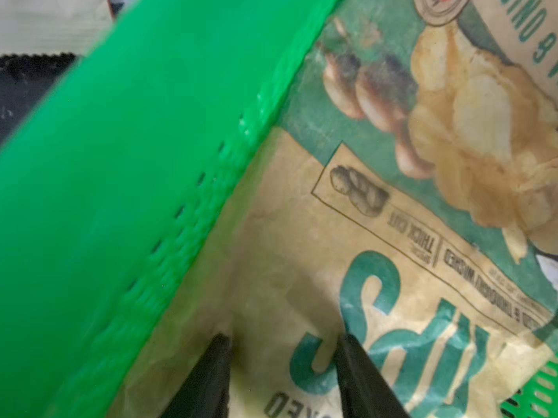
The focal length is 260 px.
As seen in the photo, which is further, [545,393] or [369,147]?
[545,393]

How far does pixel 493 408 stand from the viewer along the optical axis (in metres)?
0.119

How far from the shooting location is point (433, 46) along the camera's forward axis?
106mm

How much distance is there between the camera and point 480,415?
0.378 ft

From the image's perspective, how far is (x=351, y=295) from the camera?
0.102m

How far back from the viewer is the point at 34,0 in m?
0.108

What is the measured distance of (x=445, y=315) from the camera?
0.107 metres

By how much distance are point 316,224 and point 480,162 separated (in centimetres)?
7.9

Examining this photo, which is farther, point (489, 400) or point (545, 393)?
point (545, 393)

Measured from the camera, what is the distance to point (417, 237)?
0.104m

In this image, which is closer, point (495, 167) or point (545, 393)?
point (495, 167)

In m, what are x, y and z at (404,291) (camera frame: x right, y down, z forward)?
(0.049, 0.030, 0.103)

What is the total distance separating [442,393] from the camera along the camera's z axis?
0.350ft

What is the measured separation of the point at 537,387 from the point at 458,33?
0.186 m

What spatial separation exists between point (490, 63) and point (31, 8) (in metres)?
0.193

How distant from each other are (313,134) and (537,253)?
0.377ft

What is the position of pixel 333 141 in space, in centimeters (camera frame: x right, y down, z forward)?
(2.1, -2.5, 10.2)

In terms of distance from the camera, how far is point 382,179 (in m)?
0.107

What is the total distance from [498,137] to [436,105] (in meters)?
0.032

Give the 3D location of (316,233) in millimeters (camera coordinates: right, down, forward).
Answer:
(14, 9, 100)

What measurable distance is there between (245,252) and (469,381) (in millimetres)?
110
